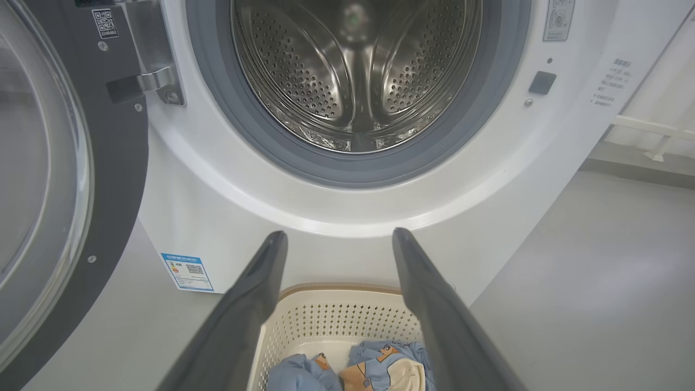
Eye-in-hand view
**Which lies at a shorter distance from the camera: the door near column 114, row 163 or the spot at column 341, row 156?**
The door near column 114, row 163.

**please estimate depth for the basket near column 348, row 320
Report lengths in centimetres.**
Approximately 46.4 cm.

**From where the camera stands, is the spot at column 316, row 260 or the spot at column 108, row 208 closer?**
The spot at column 108, row 208.

